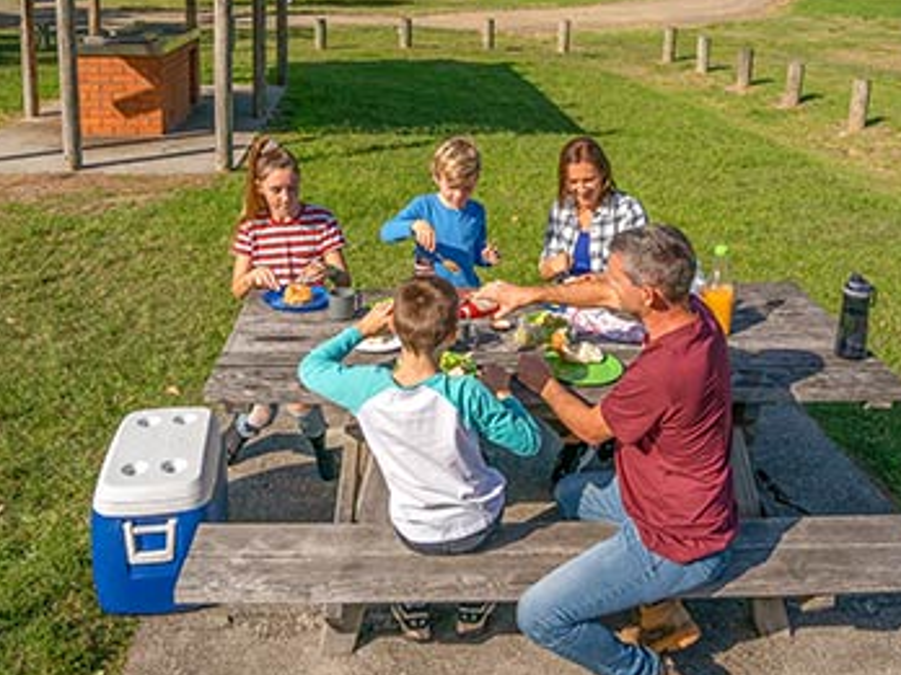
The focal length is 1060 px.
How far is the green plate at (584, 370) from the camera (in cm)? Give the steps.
Edge pixels: (551, 371), (625, 369)
Physical size ~ 28.1 cm
Apparent size = sqrt((625 - 551)**2 + (371 - 369)**2) = 74 px
Distance from the camera = focal length * physical size / apparent size = 1060 * 28.1 / 74 = 402.5 cm
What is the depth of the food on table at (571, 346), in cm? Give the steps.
Edge pixels: (548, 337), (603, 358)
Physical size ~ 22.7 cm
Apparent size = sqrt((603 - 548)**2 + (358 - 337)**2) = 59 px
Distance from the camera = focal length * physical size / apparent size = 1060 * 22.7 / 59 = 407.8 cm
